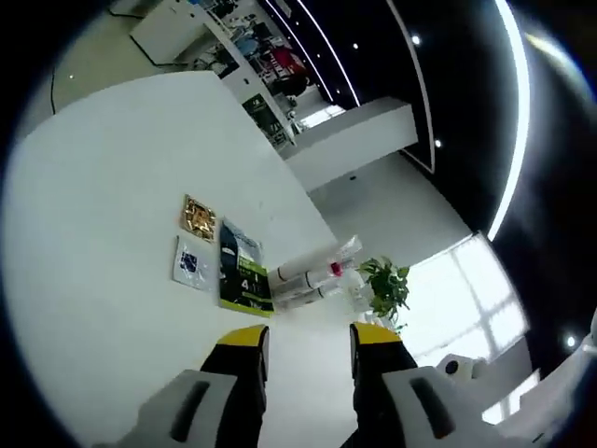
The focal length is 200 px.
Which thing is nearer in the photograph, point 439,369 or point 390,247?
point 439,369

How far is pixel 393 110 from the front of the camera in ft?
7.069

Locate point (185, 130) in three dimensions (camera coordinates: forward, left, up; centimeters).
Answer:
(29.1, 24.1, 21.0)

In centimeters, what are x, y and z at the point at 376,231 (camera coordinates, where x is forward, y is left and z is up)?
(286.6, -104.4, 7.6)

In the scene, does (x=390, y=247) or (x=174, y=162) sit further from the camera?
(x=390, y=247)

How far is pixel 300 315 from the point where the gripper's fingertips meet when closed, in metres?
0.327

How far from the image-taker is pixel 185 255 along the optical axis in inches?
8.28

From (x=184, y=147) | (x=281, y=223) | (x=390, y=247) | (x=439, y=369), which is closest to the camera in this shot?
(x=439, y=369)

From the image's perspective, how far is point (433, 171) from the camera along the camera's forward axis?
2.760m

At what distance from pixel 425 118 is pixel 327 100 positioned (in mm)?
3757

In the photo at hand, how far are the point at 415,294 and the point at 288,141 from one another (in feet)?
8.331

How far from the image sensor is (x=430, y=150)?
2483 mm

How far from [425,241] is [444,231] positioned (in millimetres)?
345

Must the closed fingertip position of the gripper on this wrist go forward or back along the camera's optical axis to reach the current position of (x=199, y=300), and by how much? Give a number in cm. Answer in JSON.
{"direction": "forward", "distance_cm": 7.8}

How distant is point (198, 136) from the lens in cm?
32.8

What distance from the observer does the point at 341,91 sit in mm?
4515

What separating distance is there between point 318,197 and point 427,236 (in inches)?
83.26

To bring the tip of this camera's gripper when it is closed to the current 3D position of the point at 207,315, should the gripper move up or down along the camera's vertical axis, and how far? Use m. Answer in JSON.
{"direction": "down", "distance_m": 0.045}

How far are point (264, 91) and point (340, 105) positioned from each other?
11.835 ft

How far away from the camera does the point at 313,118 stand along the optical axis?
4881 millimetres

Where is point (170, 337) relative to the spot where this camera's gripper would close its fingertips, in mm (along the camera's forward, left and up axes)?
(17, 133, -49)

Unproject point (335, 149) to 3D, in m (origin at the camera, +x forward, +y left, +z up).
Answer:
(2.560, -0.391, 1.221)

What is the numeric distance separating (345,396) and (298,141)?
2.961 m

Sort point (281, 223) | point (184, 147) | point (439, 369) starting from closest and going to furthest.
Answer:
point (439, 369)
point (184, 147)
point (281, 223)

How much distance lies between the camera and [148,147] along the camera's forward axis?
0.194 meters

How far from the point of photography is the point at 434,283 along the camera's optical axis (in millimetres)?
2140

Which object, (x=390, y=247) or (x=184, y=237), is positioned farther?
(x=390, y=247)
